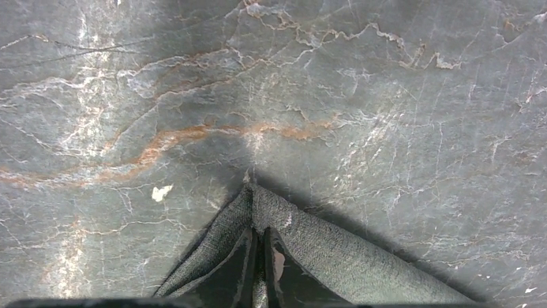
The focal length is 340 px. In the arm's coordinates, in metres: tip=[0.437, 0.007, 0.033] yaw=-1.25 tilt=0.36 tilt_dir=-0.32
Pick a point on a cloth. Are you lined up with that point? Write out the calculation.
Cloth: pixel (363, 272)
Where the gripper would land: (253, 213)
Error right in the picture ≈ 0.061 m
Error up in the picture ≈ -0.048 m
Picture right, in the arm's axes = (cos(yaw), sin(yaw)) = (cos(-1.25), sin(-1.25)) = (0.315, -0.949)
Picture up, in the arm's axes = (-sin(yaw), cos(yaw)) = (0.949, 0.315)
Move = error right × picture right + error up × picture up = 0.061 × (0.315, -0.949) + (-0.048) × (0.949, 0.315) = (-0.026, -0.073) m
Target = tip + move = (0.437, 0.007) + (-0.026, -0.073) = (0.411, -0.066) m
Distance to move = √((-0.026)² + (-0.073)²) = 0.077 m
Lined up (within 0.02 m)? 0.077 ≥ 0.02, so no
